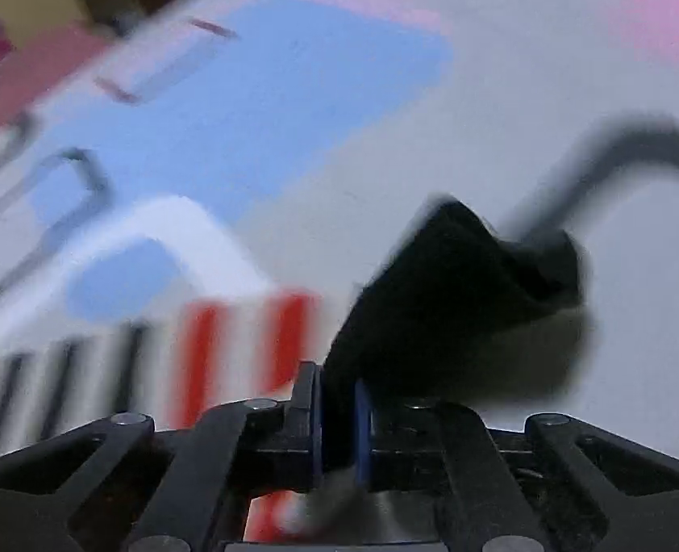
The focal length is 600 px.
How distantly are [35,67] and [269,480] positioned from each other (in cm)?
178.0

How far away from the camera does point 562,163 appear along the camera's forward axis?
0.213 metres

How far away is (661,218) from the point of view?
0.180 m

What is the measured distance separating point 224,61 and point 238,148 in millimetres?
117

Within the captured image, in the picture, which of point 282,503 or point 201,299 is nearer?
point 282,503

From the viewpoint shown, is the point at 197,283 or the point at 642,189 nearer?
the point at 642,189

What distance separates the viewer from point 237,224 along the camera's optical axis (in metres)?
0.256

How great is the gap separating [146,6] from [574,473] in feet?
10.746

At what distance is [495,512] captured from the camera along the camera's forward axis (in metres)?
0.066

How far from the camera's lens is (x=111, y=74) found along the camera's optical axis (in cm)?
45.5

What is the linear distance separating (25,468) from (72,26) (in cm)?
195.2

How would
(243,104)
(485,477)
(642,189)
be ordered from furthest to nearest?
(243,104)
(642,189)
(485,477)

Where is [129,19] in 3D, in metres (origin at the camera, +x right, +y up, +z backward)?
(-1.058, 1.267, -2.690)

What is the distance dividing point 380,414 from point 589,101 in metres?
0.187

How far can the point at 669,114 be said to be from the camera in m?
0.208

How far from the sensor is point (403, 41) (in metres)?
0.314

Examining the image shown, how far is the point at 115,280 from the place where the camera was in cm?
26.0

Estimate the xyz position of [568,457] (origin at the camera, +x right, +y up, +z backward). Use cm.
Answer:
(3.2, -2.6, -7.7)

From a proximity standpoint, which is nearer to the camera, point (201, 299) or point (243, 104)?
point (201, 299)

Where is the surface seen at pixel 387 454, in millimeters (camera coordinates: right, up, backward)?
(7, -28, -92)

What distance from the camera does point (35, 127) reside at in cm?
44.5

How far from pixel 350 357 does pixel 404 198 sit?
0.122 metres

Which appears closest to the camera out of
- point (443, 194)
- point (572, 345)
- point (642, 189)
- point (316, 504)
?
point (316, 504)
